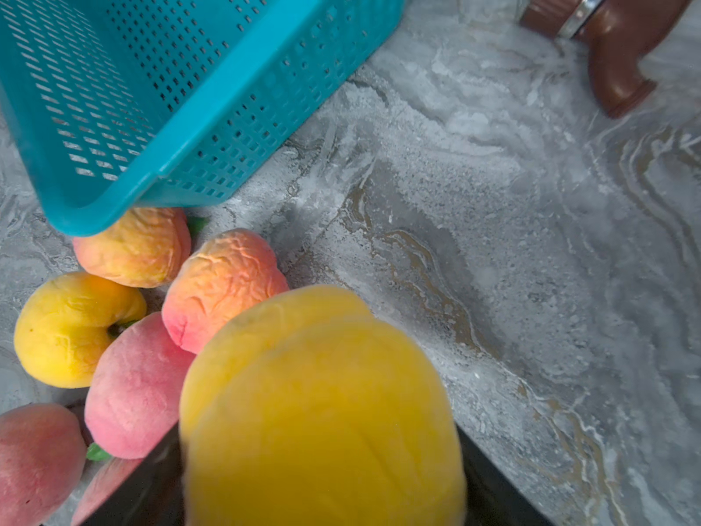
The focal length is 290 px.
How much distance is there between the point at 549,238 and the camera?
7.22 inches

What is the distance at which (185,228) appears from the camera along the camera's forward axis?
21.1cm

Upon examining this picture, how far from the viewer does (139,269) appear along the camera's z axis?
18.6cm

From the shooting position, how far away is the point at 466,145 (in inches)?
7.73

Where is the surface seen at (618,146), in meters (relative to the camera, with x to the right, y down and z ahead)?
(0.148, -0.061, 0.182)

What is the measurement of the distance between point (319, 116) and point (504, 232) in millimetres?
146

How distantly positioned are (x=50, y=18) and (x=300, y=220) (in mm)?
272

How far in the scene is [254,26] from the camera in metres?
0.11

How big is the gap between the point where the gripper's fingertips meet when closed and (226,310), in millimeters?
84

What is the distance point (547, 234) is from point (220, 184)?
207 mm

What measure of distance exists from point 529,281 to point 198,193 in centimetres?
20.9

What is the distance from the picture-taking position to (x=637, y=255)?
17.6cm

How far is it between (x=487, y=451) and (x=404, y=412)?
0.14 m

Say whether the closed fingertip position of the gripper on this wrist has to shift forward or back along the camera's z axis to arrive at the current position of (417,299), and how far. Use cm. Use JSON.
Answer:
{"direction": "forward", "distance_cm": 9.8}

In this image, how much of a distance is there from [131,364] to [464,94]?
0.25m

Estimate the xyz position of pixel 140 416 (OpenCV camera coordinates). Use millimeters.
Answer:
(-114, 78, 149)

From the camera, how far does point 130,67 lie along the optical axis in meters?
0.26

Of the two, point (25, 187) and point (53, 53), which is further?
point (25, 187)

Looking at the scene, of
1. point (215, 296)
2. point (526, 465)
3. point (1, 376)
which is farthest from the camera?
point (1, 376)

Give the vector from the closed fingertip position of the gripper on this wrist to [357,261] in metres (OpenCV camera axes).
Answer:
(0.014, -0.050, 0.108)

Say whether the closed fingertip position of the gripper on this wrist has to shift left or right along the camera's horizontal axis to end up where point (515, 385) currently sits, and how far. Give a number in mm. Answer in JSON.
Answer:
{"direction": "right", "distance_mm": 102}

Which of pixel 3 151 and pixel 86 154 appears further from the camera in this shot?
pixel 3 151

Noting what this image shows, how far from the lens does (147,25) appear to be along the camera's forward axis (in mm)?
264

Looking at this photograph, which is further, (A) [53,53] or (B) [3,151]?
(B) [3,151]

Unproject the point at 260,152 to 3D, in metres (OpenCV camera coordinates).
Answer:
(-0.065, -0.073, 0.200)

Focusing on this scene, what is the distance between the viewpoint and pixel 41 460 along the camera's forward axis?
0.620 feet

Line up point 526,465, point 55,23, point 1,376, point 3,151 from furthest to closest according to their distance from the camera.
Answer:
point 3,151 > point 1,376 > point 55,23 > point 526,465
